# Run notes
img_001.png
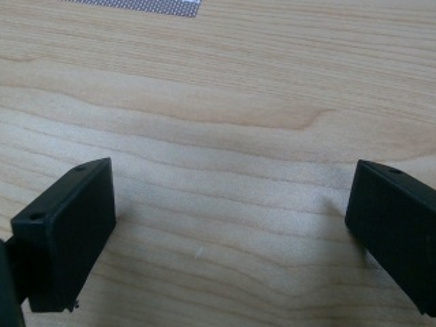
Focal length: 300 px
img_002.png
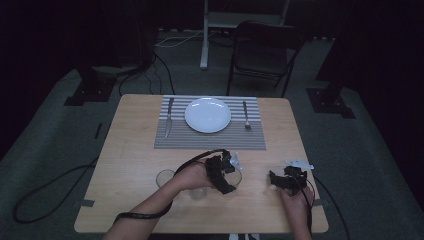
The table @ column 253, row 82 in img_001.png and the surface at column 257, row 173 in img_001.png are 4.4 cm apart.
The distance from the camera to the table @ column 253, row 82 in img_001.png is 13.1 cm.
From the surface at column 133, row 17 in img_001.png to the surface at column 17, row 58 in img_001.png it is 5.9 cm.
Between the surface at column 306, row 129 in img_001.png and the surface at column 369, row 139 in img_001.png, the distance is 2.4 cm.
